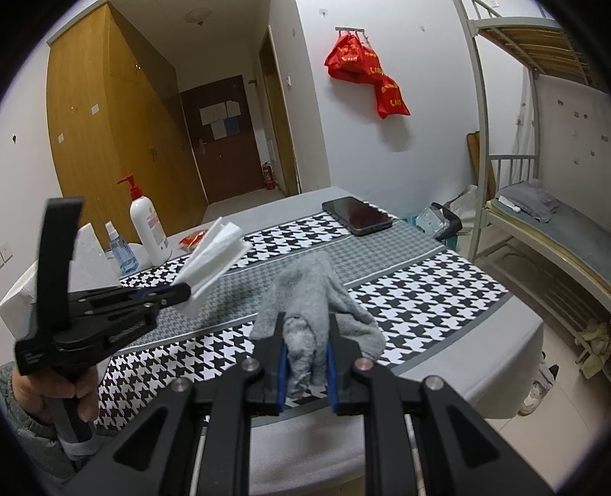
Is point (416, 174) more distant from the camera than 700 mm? Yes
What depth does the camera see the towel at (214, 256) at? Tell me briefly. About 236 mm.
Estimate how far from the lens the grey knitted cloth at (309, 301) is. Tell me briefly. Depth: 106 mm.
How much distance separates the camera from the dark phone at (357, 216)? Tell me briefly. The dark phone at (357, 216) sits about 415 mm away.
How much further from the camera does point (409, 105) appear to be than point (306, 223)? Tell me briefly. I'd say 773 mm.
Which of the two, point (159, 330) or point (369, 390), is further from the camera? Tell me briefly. Point (159, 330) is more distant.
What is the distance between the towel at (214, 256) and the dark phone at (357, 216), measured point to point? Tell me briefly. Approximately 273 mm.
